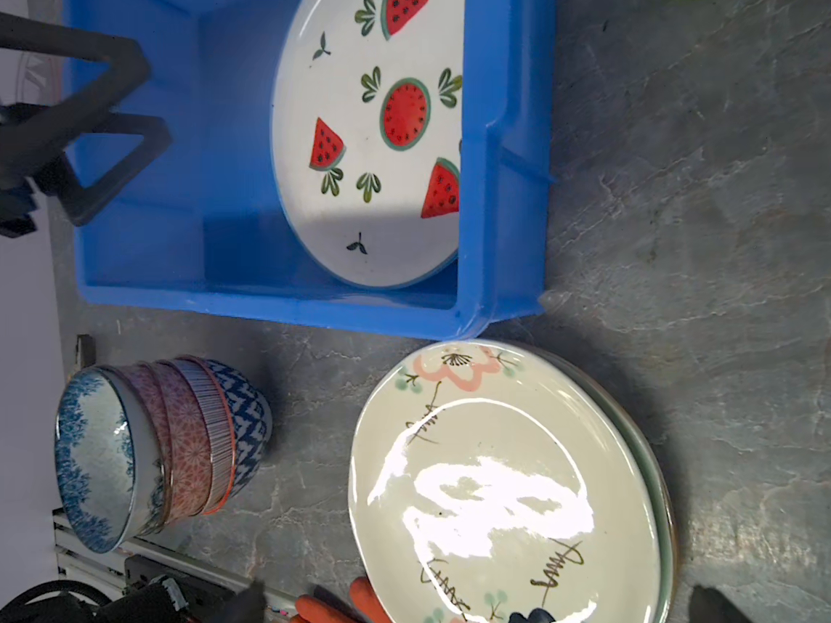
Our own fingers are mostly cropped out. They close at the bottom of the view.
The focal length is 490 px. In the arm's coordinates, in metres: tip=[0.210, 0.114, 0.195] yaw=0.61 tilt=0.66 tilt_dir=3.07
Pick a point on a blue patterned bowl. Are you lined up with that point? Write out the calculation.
Blue patterned bowl: at (108, 460)
Spot straight below the gripper: (658, 419)
Gap right in the picture ≈ -0.384 m
Gap up in the picture ≈ -0.059 m
Picture right, in the arm's axes = (cos(yaw), sin(yaw)) = (cos(0.61), sin(0.61)) = (0.820, 0.573)
Picture up, in the arm's axes = (-sin(yaw), cos(yaw)) = (-0.573, 0.820)
Move = gap right * picture right + gap up * picture up = -0.384 * (0.820, 0.573) + (-0.059) * (-0.573, 0.820) = (-0.281, -0.268) m
New position = tip + move = (0.210, 0.114) + (-0.281, -0.268) = (-0.071, -0.154) m
Length of the move = sqrt((-0.281)^2 + (-0.268)^2) = 0.388 m
Lined up (within 0.02 m)? 0.388 >= 0.02, so no
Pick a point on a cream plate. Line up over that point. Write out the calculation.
Cream plate: at (500, 509)
Spot straight below the gripper: (658, 419)
Gap right in the picture ≈ -0.085 m
Gap up in the picture ≈ -0.058 m
Picture right, in the arm's axes = (cos(yaw), sin(yaw)) = (cos(0.61), sin(0.61)) = (0.820, 0.573)
Picture up, in the arm's axes = (-sin(yaw), cos(yaw)) = (-0.573, 0.820)
Move = gap right * picture right + gap up * picture up = -0.085 * (0.820, 0.573) + (-0.058) * (-0.573, 0.820) = (-0.036, -0.096) m
New position = tip + move = (0.210, 0.114) + (-0.036, -0.096) = (0.174, 0.018) m
Length of the move = sqrt((-0.036)^2 + (-0.096)^2) = 0.103 m
Lined up already (within 0.02 m)? 0.103 >= 0.02, so no
